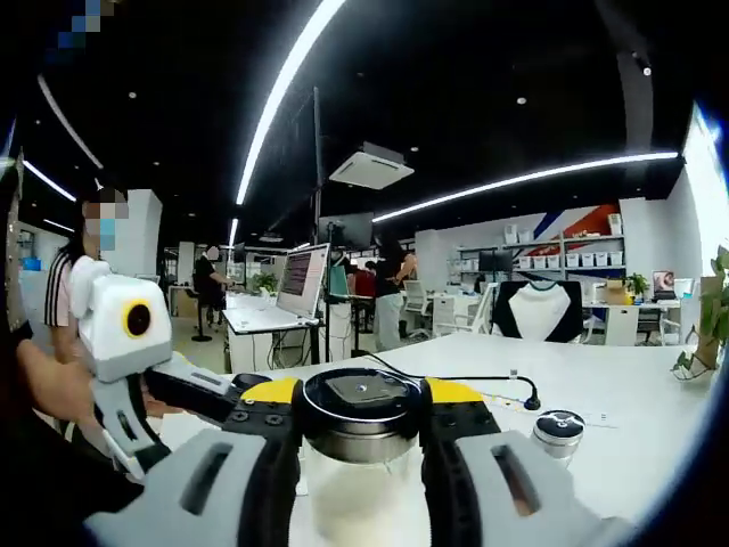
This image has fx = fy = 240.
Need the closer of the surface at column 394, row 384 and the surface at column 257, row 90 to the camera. the surface at column 394, row 384
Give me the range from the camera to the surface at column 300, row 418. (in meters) approximately 0.08 m
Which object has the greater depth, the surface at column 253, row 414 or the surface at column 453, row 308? the surface at column 453, row 308
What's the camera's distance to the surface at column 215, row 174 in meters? approximately 3.49 m
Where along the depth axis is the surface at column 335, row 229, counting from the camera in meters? approximately 2.14 m
